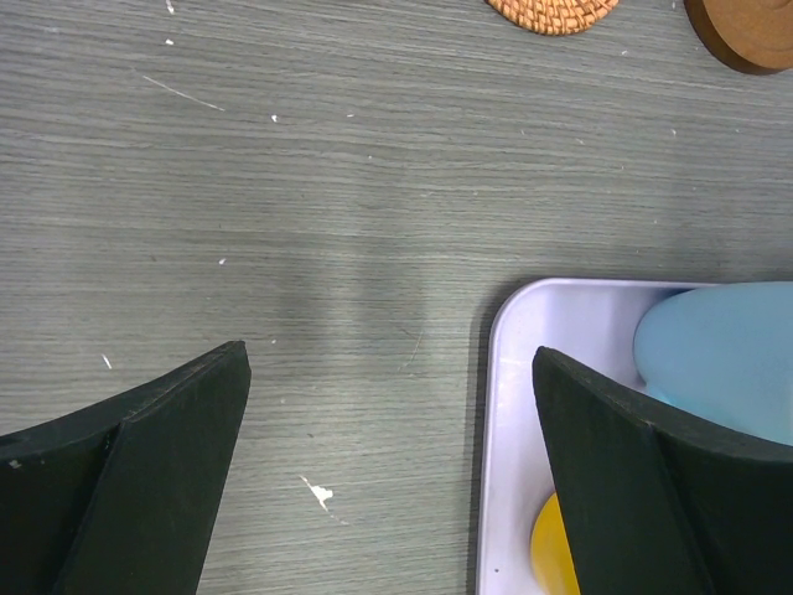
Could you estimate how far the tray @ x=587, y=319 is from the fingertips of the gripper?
around 16.5 centimetres
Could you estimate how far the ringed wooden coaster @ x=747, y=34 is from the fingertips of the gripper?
around 29.3 centimetres
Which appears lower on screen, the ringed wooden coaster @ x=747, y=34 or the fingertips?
the fingertips
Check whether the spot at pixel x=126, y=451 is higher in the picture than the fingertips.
no
